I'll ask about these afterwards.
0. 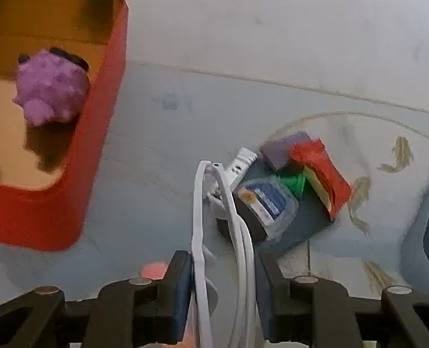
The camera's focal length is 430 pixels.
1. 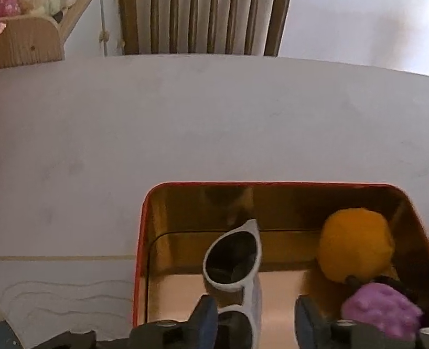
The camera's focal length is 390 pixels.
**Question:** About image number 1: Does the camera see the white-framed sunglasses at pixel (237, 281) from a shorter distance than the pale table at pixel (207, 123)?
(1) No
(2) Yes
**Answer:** (2) Yes

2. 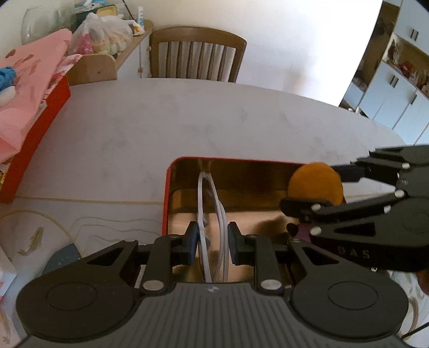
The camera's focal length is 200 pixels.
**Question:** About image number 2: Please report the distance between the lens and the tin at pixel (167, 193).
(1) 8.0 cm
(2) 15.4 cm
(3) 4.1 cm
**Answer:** (2) 15.4 cm

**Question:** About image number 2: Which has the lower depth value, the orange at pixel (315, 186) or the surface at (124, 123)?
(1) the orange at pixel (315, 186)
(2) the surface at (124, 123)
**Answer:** (1) the orange at pixel (315, 186)

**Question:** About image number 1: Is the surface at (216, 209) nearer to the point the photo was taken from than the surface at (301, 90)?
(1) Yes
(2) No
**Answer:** (1) Yes

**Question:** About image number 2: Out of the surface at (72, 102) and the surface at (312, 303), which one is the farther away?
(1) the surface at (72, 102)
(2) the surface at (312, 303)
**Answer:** (1) the surface at (72, 102)

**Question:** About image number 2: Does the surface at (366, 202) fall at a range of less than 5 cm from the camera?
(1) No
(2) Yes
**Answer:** (1) No

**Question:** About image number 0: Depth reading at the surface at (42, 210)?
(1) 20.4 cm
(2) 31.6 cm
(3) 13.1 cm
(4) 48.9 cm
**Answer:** (1) 20.4 cm

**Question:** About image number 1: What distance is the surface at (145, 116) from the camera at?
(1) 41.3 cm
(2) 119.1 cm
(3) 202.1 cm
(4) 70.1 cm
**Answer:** (1) 41.3 cm

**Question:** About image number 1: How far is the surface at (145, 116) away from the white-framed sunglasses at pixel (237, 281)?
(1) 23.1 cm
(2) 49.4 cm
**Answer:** (1) 23.1 cm

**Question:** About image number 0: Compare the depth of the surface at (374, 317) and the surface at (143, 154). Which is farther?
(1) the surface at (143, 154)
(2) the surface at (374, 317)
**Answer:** (1) the surface at (143, 154)

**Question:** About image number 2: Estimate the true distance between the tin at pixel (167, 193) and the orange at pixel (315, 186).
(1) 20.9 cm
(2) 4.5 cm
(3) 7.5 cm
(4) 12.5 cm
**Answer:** (4) 12.5 cm

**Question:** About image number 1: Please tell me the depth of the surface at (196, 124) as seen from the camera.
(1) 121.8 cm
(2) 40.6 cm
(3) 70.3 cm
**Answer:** (2) 40.6 cm

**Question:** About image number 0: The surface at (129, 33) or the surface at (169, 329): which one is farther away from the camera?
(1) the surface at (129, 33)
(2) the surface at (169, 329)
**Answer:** (1) the surface at (129, 33)

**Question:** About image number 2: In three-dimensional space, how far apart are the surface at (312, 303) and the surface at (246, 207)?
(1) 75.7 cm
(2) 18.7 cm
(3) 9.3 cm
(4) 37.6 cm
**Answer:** (2) 18.7 cm

